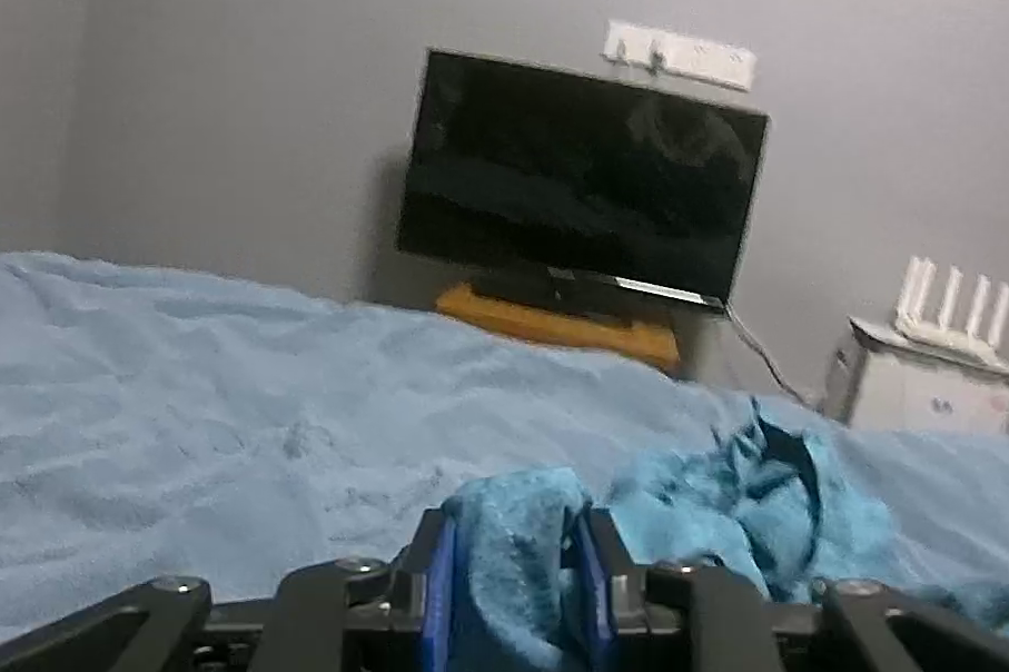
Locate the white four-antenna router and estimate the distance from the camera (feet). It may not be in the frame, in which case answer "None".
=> x=953, y=299, 5.8 feet
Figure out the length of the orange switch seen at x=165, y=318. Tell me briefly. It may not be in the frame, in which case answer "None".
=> None
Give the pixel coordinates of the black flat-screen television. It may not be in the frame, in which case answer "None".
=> x=584, y=189
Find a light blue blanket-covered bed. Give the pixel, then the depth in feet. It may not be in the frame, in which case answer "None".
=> x=50, y=432, 2.0 feet
